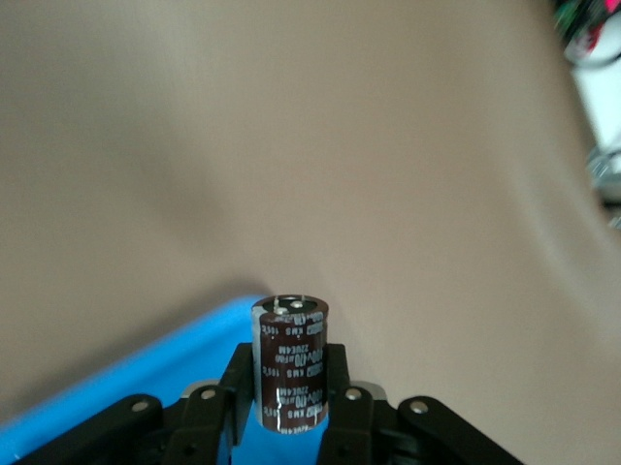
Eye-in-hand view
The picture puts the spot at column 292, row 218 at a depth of thirty-two centimetres.
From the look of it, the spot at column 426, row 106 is thirty-four centimetres from the camera.
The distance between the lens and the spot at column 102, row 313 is thirty centimetres.
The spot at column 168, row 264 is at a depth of thirty-one centimetres.
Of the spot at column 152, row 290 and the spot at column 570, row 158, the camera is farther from the spot at column 570, row 158.
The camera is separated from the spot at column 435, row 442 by ten centimetres.
